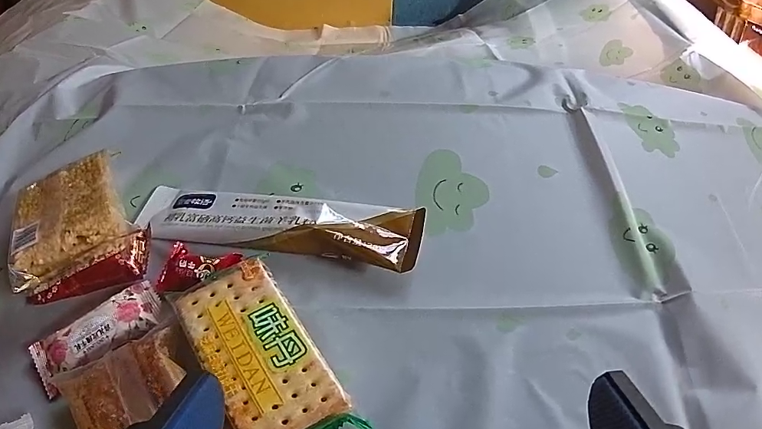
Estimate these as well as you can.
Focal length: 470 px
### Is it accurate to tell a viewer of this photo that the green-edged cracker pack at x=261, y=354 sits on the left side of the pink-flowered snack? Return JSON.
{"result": "no"}

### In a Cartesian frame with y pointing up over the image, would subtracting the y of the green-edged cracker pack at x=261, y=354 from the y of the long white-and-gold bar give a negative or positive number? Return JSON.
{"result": "positive"}

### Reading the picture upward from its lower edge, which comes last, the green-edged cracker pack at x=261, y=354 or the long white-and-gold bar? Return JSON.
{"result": "the long white-and-gold bar"}

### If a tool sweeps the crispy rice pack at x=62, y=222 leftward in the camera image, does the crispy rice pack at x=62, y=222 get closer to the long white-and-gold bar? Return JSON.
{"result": "no"}

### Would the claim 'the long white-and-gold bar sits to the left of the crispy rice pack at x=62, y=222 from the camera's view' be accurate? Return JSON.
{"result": "no"}

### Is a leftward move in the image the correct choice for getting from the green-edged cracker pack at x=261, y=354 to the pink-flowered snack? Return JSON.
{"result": "yes"}

